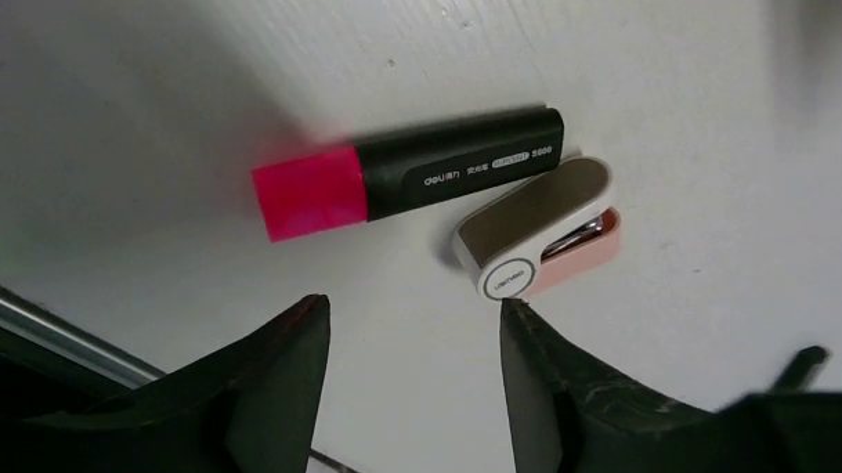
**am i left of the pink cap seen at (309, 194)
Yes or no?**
no

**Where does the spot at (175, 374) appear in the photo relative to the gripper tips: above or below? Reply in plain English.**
The spot at (175, 374) appears below the gripper tips in the photo.

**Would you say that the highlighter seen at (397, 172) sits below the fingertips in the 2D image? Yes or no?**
No.

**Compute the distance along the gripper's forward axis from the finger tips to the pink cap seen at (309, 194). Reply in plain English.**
Counting only the direction the gripper points, the pink cap seen at (309, 194) is ahead of the jaw tips by 3.6 centimeters.

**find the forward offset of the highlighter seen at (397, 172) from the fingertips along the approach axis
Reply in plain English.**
Looking down the gripper's axis, the fingertips are behind the highlighter seen at (397, 172) by 4.4 centimeters.

